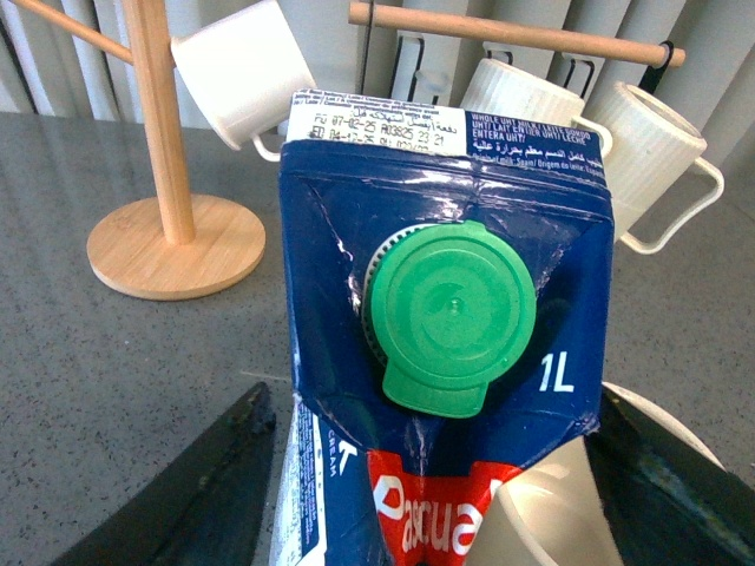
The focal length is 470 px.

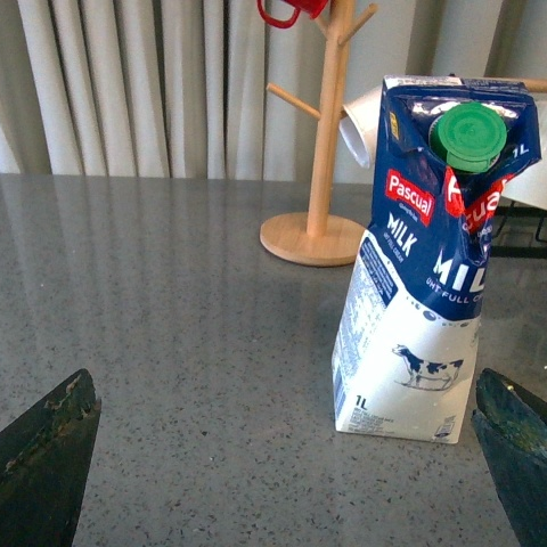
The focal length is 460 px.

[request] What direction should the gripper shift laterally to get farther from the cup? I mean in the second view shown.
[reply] left
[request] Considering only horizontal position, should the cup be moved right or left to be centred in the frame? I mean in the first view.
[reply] right
